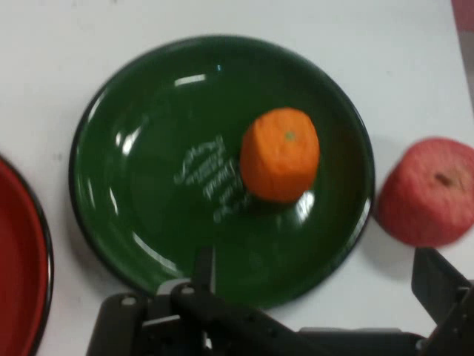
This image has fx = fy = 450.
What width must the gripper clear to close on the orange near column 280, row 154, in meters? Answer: 0.060 meters
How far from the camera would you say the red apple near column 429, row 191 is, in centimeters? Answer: 29.9 centimeters
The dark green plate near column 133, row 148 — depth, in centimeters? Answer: 35.0 centimeters
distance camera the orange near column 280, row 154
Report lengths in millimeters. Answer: 313 millimeters
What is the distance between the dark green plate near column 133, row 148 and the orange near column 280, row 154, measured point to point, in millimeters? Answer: 117 millimeters
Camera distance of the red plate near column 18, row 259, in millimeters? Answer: 309 millimeters
